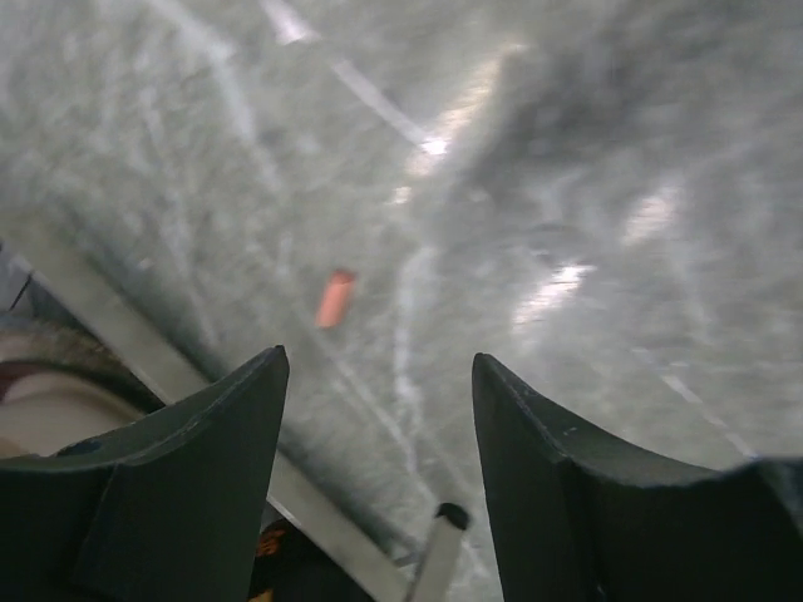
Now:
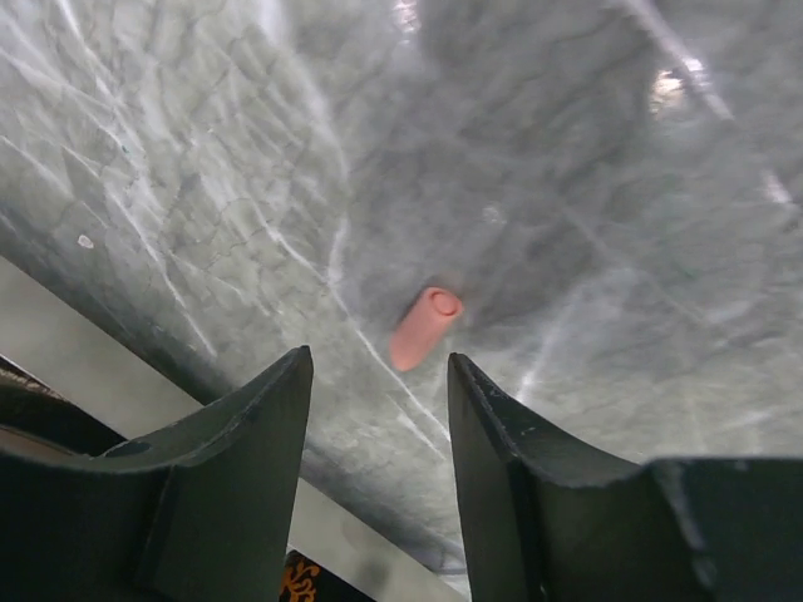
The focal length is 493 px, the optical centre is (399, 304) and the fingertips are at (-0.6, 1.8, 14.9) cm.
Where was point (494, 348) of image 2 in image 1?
[378, 313]
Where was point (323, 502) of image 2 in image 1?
[281, 469]
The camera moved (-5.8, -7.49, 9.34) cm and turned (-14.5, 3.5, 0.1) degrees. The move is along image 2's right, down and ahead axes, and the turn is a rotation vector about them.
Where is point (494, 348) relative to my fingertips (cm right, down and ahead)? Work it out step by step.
Same point in image 1: (378, 313)
Lens distortion: small
Without the rotation = (378, 313) rotated by (14.5, -3.5, -0.1) degrees = (346, 186)
Disparity in y = 186 - 348 = -162 px
Pixels from centre = 186 - 304 = -118 px
Depth = (focal length * move down - pixels from centre * move ahead) / disparity = (493 * (-7.49) - (-118) * 9.34) / (-162) = (-3692.57 - (-1102.12)) / (-162) = -2590.45 / (-162) = 16.0 cm
Right of the camera = (x - centre x) * depth / focal length = (494 - 399) * 16.0 / 493 = 3.1 cm
Down from the camera = (y - centre y) * depth / focal length = (348 - 304) * 16.0 / 493 = 1.4 cm
From the fingertips = (right, down, depth) - fingertips = (3.1, 1.4, 16.0) - (-0.6, 1.8, 14.9) = (3.7, -0.4, 1.1) cm
Between the fingers? maybe
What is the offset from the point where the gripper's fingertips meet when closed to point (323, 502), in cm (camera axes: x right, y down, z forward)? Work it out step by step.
Same point in image 1: (281, 469)
Lens distortion: small
Without the rotation = (281, 469) rotated by (14.5, -3.5, -0.1) degrees = (255, 340)
Disparity in y = 340 - 502 = -162 px
Pixels from centre = 340 - 304 = 36 px
Depth = (focal length * move down - pixels from centre * move ahead) / disparity = (493 * (-7.49) - 36 * 9.34) / (-162) = (-3692.57 - 336.24) / (-162) = -4028.81 / (-162) = 24.9 cm
Right of the camera = (x - centre x) * depth / focal length = (323 - 399) * 24.9 / 493 = -3.8 cm
Down from the camera = (y - centre y) * depth / focal length = (502 - 304) * 24.9 / 493 = 10.0 cm
From the fingertips = (right, down, depth) - fingertips = (-3.8, 10.0, 24.9) - (-0.6, 1.8, 14.9) = (-3.2, 8.2, 10.0) cm
Between the fingers? no
